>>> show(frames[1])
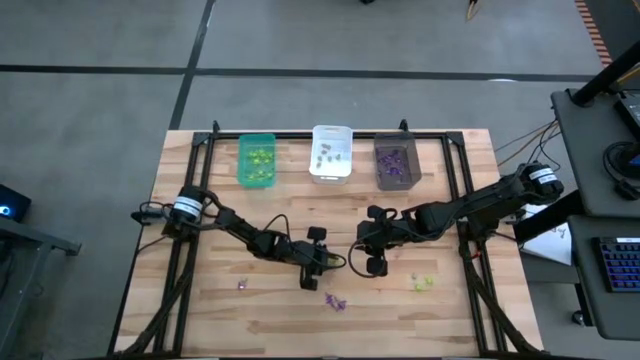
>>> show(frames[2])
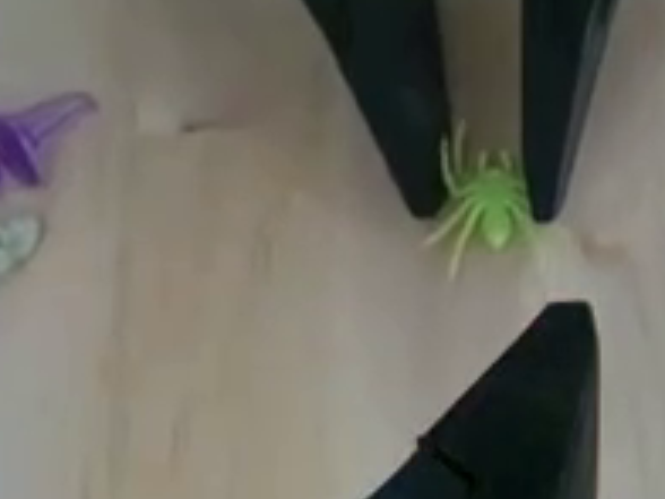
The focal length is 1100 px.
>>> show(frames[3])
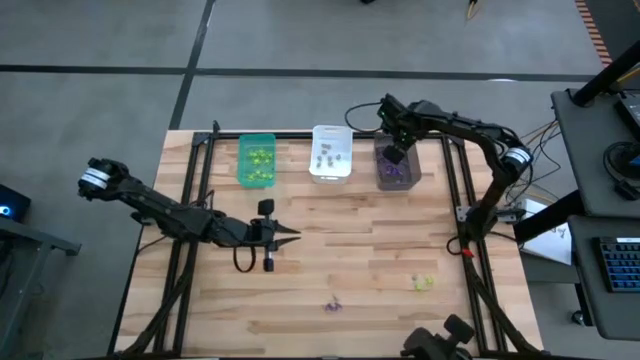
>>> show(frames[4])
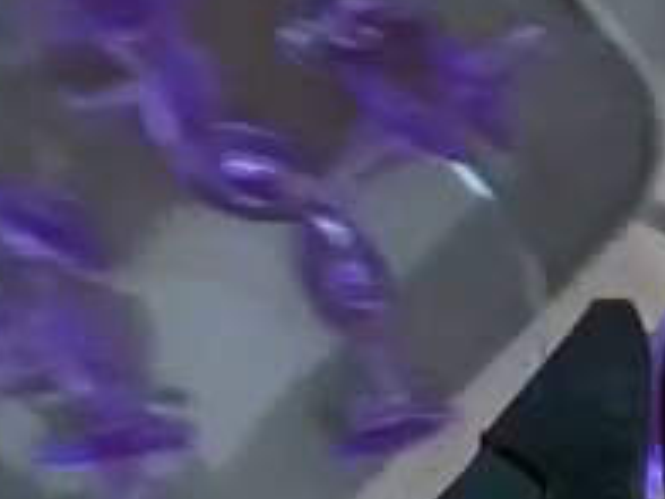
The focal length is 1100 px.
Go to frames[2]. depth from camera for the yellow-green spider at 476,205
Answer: The yellow-green spider at 476,205 sits about 22.6 cm away.
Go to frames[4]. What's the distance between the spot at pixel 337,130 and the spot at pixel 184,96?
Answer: Around 2.4 cm.
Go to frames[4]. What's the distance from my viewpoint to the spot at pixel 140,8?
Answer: Around 17.9 cm.
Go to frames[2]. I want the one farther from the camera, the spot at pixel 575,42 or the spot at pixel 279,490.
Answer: I think the spot at pixel 279,490.
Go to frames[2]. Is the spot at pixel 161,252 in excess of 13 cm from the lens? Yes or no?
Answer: yes
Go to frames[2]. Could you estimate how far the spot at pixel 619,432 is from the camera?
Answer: The spot at pixel 619,432 sits about 20.7 cm away.
